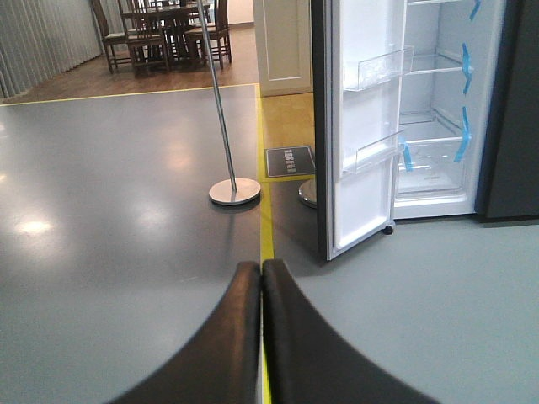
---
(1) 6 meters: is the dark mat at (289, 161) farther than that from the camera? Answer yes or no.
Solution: No.
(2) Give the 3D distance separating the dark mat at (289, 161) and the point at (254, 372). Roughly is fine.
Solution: Approx. 2.4 meters.
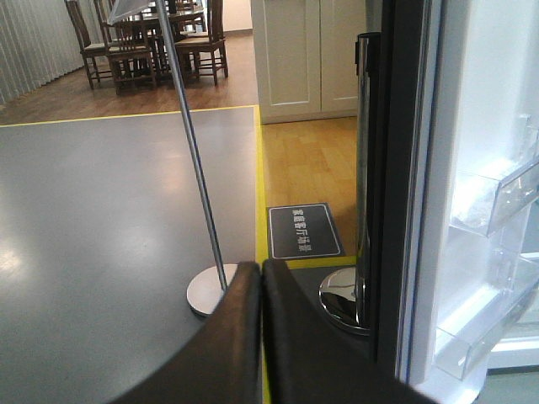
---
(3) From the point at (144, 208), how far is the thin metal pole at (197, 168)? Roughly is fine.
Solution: Approx. 1.0 meters.
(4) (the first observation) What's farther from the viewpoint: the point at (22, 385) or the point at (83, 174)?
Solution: The point at (83, 174).
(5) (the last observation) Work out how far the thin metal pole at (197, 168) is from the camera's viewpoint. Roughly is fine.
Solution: Approx. 1.2 meters.
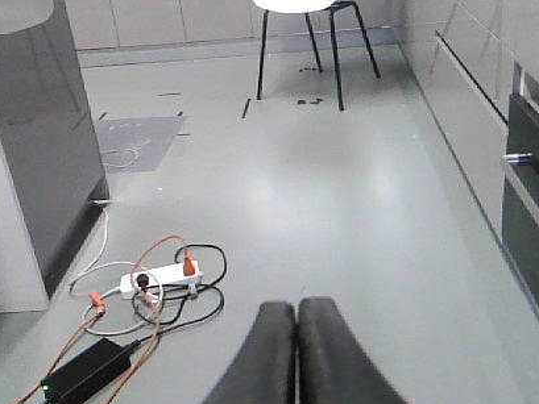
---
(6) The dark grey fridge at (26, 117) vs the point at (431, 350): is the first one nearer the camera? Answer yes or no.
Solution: No.
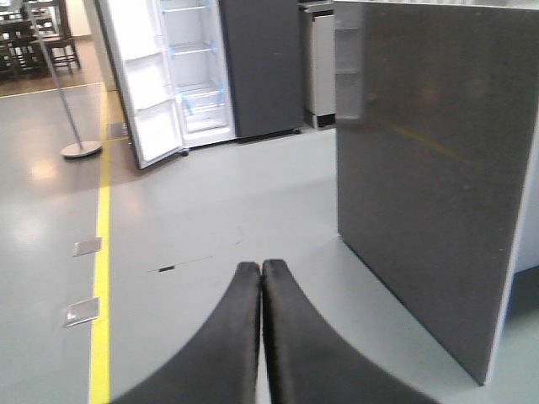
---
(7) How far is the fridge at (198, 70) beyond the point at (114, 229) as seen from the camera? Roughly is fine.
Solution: Approx. 1.1 meters.
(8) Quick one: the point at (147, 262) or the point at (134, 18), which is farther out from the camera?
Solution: The point at (134, 18).
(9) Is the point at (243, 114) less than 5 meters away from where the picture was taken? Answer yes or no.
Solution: Yes.
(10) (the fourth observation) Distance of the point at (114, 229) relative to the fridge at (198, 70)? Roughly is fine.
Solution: Approx. 1.5 meters.
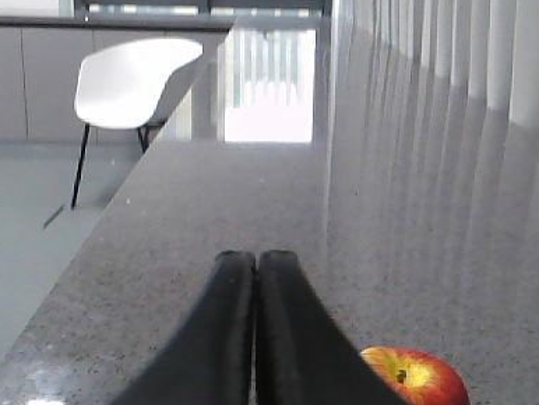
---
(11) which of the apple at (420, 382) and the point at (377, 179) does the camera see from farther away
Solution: The point at (377, 179).
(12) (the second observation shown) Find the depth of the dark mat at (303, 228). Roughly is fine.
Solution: Approx. 1.9 meters.
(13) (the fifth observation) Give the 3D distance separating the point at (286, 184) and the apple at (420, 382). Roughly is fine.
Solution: Approx. 0.6 meters.
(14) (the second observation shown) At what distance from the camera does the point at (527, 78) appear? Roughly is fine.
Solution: Approx. 0.6 meters.
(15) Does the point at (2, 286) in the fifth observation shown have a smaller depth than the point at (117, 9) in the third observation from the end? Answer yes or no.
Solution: Yes.
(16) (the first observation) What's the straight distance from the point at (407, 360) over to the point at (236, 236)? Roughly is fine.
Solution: Approx. 0.9 meters.
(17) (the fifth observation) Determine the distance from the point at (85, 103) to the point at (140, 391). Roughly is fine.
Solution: Approx. 3.3 meters.
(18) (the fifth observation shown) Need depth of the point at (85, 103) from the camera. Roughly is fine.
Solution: Approx. 3.2 meters.
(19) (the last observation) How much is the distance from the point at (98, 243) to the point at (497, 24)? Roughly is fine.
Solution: Approx. 1.0 meters.
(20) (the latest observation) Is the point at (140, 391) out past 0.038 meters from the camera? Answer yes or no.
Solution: Yes.
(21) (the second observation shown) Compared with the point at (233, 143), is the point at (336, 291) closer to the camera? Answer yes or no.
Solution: Yes.
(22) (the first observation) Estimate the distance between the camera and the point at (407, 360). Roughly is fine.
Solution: Approx. 1.2 meters.
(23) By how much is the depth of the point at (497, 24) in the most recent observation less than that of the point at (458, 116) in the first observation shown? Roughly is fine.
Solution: 0.3 meters.
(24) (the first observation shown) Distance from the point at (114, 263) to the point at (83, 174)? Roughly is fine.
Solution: Approx. 1.1 meters.
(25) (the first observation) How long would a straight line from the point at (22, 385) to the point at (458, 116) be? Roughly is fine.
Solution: Approx. 1.8 meters.
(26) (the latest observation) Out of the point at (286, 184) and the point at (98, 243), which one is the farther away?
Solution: The point at (286, 184).
